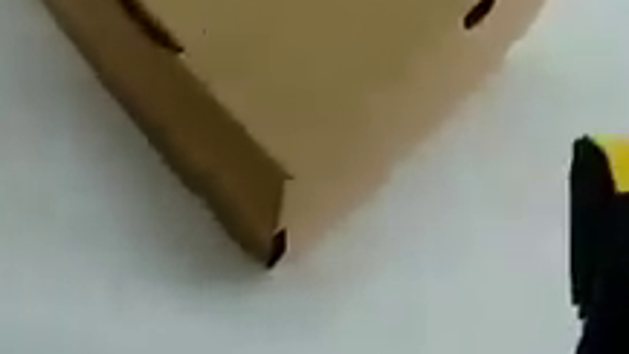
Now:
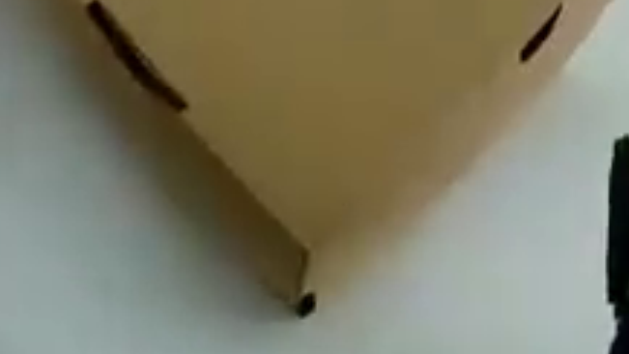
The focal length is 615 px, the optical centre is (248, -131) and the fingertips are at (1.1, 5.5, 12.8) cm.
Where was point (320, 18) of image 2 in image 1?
out of view
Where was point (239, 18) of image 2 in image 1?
out of view
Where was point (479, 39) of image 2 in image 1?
[433, 5]
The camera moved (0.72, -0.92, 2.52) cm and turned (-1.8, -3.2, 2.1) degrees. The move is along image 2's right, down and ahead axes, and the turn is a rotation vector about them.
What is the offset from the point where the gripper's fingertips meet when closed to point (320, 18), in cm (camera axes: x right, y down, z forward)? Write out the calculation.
Match in image 1: out of view, so can't triangulate
Estimated depth ~ 14.2 cm
Right of the camera = (x - centre x) * depth / focal length = (320 - 248) * 14.2 / 615 = 1.7 cm
Down from the camera = (y - centre y) * depth / focal length = (18 - (-131)) * 14.2 / 615 = 3.4 cm
Offset = (right, down, depth) - fingertips = (1.7, 3.4, 14.2) - (1.1, 5.5, 12.8) = (0.6, -2.1, 1.4) cm
Between the fingers? no
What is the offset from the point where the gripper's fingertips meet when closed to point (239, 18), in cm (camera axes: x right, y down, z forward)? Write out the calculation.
Match in image 1: out of view, so can't triangulate
Estimated depth ~ 14.2 cm
Right of the camera = (x - centre x) * depth / focal length = (239 - 248) * 14.2 / 615 = -0.2 cm
Down from the camera = (y - centre y) * depth / focal length = (18 - (-131)) * 14.2 / 615 = 3.4 cm
Offset = (right, down, depth) - fingertips = (-0.2, 3.4, 14.2) - (1.1, 5.5, 12.8) = (-1.3, -2.1, 1.4) cm
Between the fingers? no
